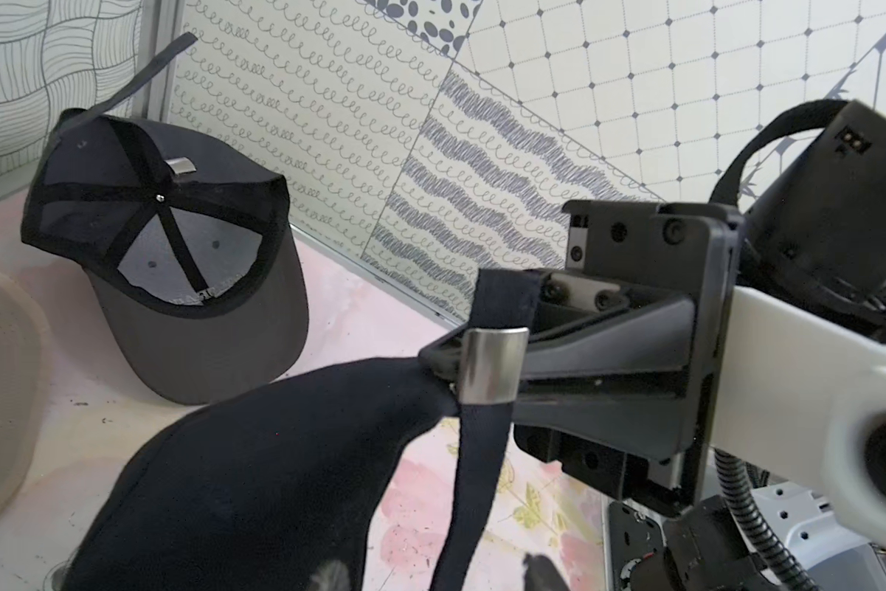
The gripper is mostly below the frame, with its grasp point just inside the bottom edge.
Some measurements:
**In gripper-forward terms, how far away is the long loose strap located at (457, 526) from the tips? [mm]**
29

